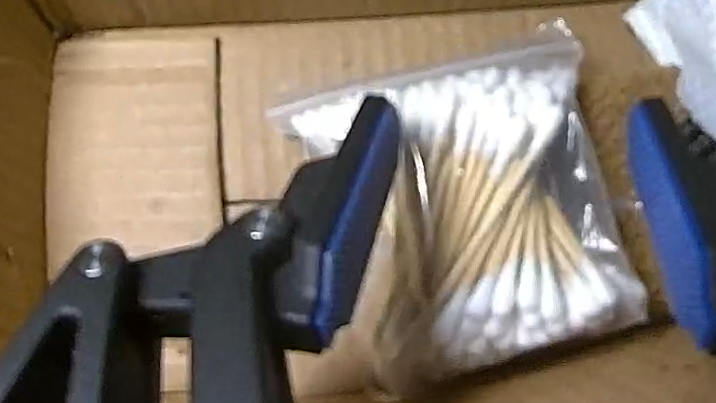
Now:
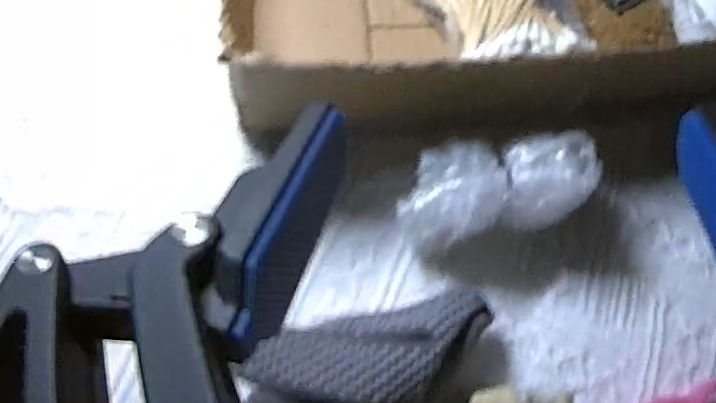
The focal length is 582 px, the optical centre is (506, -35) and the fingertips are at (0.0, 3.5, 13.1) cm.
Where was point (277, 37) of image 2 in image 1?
[74, 223]
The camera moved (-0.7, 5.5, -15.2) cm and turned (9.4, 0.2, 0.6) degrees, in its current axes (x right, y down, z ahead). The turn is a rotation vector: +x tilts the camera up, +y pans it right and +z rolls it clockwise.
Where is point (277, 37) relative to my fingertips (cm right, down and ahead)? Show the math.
Same point in image 1: (74, 223)
Lens distortion: too large to triangulate
Depth ≈ 24.6 cm
Right of the camera ≈ -10.3 cm
Down from the camera ≈ 3.2 cm
From the fingertips = (right, down, depth) - fingertips = (-10.3, 3.2, 24.6) - (0.0, 3.5, 13.1) = (-10.3, -0.3, 11.5) cm
Between the fingers? no
